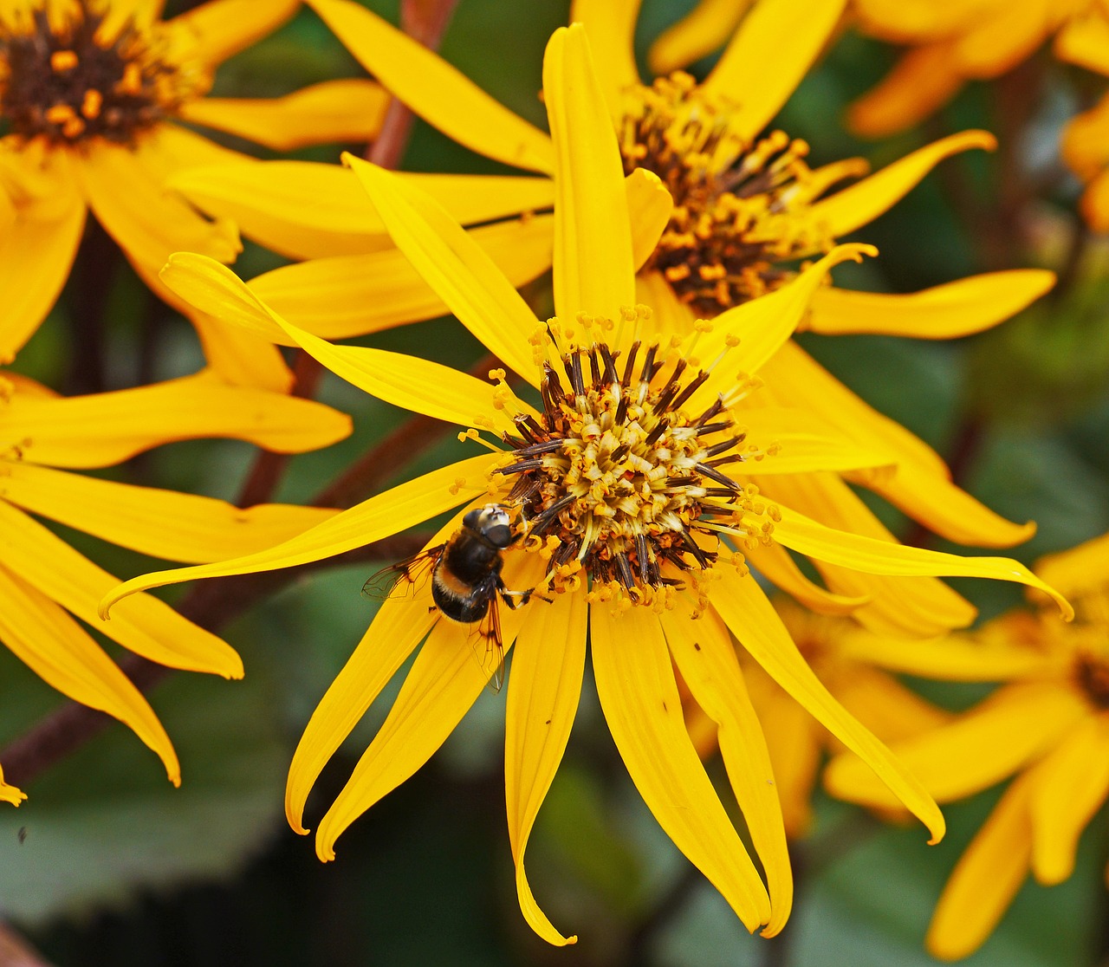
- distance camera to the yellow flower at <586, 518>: 20 centimetres
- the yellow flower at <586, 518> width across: 9 centimetres
